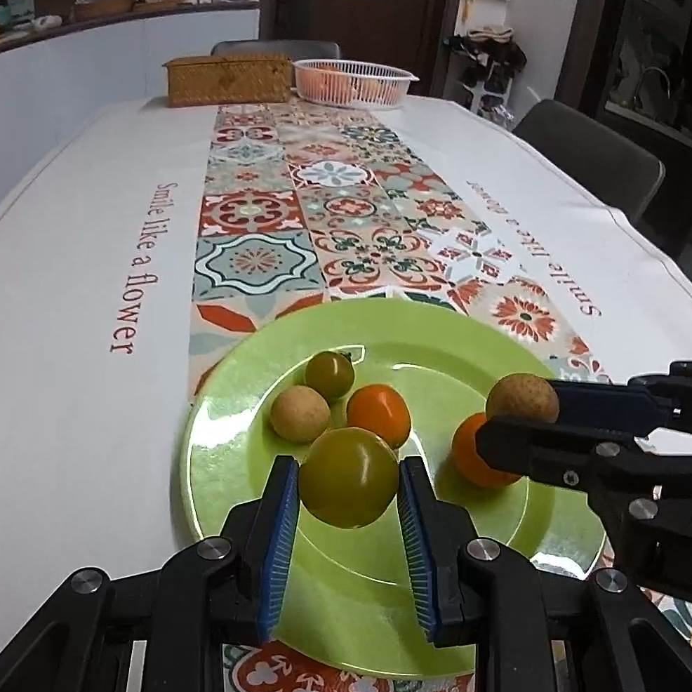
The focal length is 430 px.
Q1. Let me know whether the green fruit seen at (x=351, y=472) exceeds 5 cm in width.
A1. no

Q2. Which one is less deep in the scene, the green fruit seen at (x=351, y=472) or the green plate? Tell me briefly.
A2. the green fruit

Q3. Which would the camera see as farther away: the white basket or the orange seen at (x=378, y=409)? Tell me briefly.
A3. It's the white basket.

